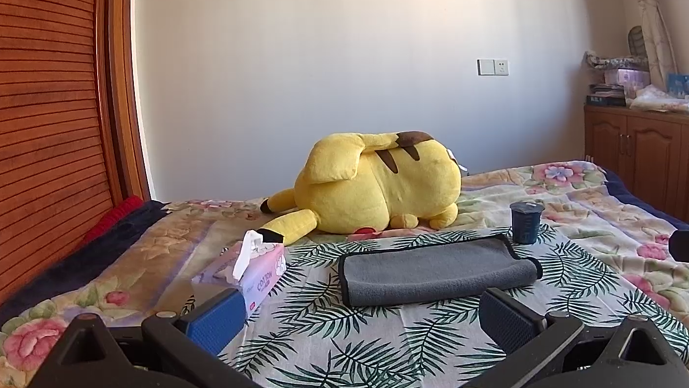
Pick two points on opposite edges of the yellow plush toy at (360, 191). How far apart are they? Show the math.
Actual size ≈ 21.3 cm
Edge pixels: (354, 133), (364, 228)
Size in pixels = √((364 - 354)² + (228 - 133)²) = 96 px
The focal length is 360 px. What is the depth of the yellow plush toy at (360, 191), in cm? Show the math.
Distance = focal length × actual size / size in pixels = 360 × 21.3 / 96 = 79.9 cm
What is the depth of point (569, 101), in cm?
174.8
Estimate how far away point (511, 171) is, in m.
1.11
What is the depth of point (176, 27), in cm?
158.6
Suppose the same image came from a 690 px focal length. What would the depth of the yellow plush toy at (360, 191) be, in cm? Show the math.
Distance = focal length × actual size / size in pixels = 690 × 21.3 / 96 = 153.1 cm
